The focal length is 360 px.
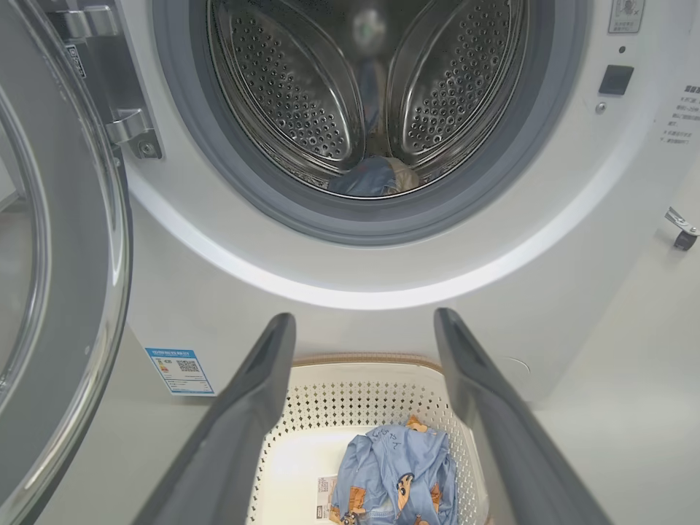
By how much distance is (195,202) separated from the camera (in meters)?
0.362

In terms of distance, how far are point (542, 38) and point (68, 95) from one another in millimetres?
336

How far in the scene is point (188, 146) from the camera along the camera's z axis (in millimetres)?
333

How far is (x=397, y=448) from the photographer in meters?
0.413

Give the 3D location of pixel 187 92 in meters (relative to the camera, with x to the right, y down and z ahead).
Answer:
(-0.136, -0.143, 0.304)

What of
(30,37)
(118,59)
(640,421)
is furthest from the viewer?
(640,421)

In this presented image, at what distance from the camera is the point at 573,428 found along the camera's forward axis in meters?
0.566

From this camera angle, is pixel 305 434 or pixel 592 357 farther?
pixel 592 357

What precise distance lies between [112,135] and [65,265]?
0.374ft

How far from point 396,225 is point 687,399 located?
70.9 centimetres

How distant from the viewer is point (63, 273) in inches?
8.91

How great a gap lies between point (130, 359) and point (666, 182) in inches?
29.10

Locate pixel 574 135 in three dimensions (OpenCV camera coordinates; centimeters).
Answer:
(20.1, -11.4, 31.7)

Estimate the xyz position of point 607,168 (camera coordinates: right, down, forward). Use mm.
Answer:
(235, -87, 320)

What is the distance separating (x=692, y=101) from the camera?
0.921ft

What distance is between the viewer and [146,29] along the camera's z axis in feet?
0.894

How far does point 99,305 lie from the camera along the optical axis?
0.251 metres

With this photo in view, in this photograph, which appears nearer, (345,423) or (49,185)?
(49,185)

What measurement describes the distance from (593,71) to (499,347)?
309 millimetres

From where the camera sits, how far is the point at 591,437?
0.558 meters

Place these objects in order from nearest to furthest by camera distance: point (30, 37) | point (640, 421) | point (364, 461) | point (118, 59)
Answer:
point (30, 37) < point (118, 59) < point (364, 461) < point (640, 421)

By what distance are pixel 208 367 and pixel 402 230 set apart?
31.2cm
